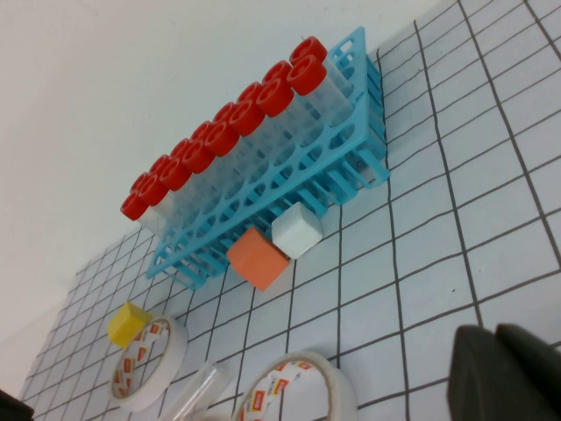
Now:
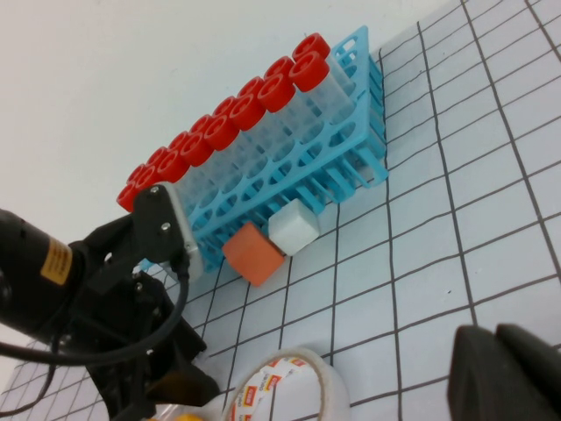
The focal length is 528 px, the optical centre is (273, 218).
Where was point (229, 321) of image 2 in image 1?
[235, 326]
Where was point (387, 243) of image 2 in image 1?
[390, 243]
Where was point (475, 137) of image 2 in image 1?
[475, 134]
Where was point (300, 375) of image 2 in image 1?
[307, 379]
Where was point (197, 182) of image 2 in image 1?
[200, 189]
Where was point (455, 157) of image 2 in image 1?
[455, 155]
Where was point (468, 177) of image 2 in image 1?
[469, 175]
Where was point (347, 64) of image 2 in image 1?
[345, 66]
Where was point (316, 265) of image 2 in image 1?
[320, 267]
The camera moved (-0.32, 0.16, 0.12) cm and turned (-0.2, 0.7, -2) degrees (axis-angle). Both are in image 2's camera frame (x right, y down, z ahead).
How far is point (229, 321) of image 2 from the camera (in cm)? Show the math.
Match in image 1: (235, 326)
Lens distortion: small
Without the rotation = (235, 326) rotated by (0.2, -0.7, 2) degrees = (225, 323)
Shift in x = 225 - 229 = -4 px, too small to triangulate
Depth ≈ 43.9 cm
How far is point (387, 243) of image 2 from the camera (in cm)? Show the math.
Match in image 1: (390, 243)
Lens distortion: small
Without the rotation = (390, 243) rotated by (0.2, -0.7, 2) degrees = (382, 245)
Shift in x = 382 - 387 = -5 px, too small to triangulate
Depth ≈ 37.5 cm
